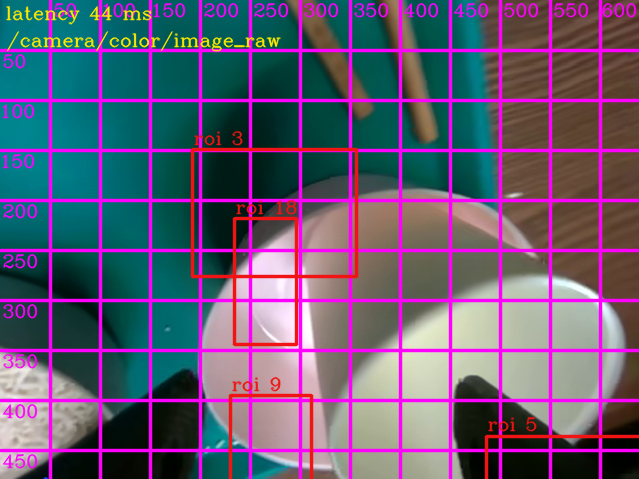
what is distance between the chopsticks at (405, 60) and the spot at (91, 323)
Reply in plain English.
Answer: Approximately 6 inches.
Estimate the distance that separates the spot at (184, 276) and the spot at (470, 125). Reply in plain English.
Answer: Best guess: 5 inches.
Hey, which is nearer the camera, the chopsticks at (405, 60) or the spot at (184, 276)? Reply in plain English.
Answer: It looks like the chopsticks at (405, 60) is nearer.
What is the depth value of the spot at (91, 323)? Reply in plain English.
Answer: 6 inches.
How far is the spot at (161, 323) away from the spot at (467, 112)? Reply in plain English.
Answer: 6 inches or so.
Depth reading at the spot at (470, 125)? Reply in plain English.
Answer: That's 6 inches.
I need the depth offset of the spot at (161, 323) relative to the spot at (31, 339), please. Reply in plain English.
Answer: It's 2 inches farther away.
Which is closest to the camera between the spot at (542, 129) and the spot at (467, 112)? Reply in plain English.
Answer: The spot at (467, 112), it seems.
